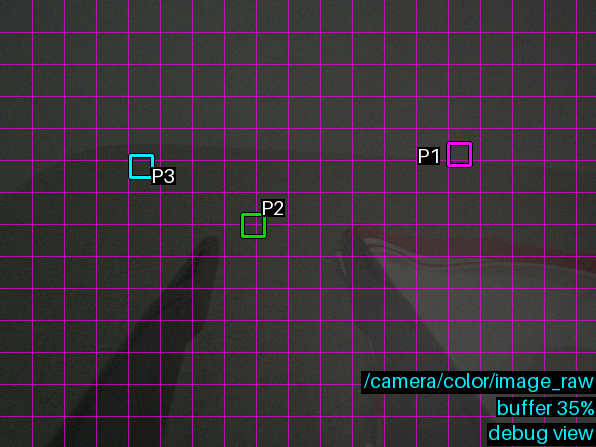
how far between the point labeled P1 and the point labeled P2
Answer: About 21.7 inches
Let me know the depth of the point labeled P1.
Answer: About 25.6 inches
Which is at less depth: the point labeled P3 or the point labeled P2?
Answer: The point labeled P2
